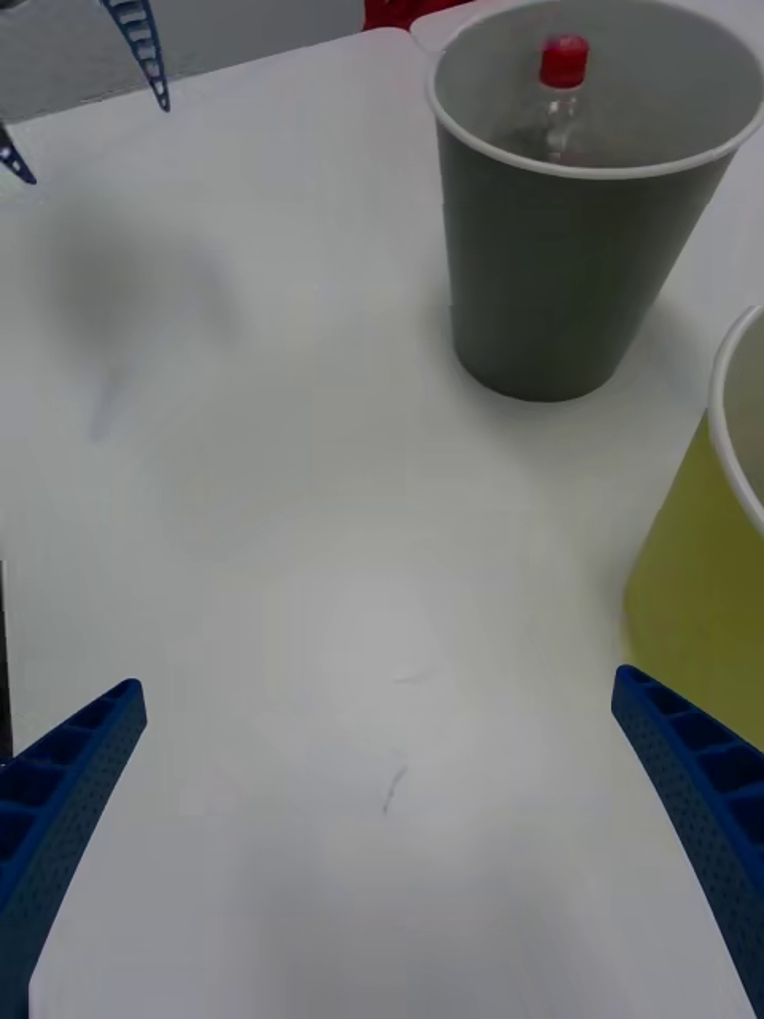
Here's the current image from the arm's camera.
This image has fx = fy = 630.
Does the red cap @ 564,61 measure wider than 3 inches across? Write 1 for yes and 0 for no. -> 0
